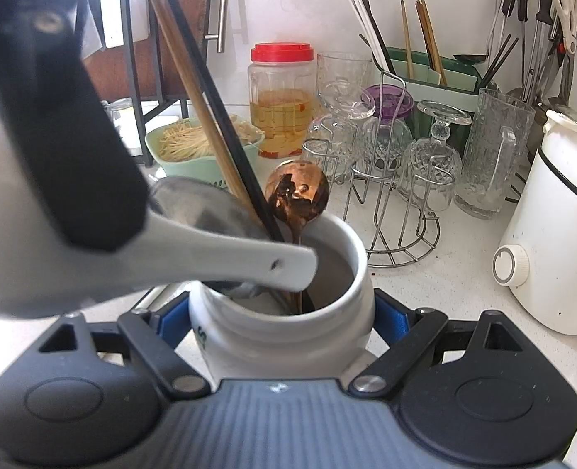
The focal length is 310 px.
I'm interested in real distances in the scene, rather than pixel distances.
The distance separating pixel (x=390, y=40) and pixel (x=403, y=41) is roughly 2.2 centimetres.
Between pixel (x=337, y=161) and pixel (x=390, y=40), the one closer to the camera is pixel (x=337, y=161).
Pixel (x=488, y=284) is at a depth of 26.7 centimetres.
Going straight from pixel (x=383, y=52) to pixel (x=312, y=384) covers 40.3 centimetres.
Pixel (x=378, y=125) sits 29.3 centimetres from the camera.
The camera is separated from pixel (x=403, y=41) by 39.4 centimetres.
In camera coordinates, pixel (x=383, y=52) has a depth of 33.6 centimetres.
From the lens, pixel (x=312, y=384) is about 5.8 centimetres away.
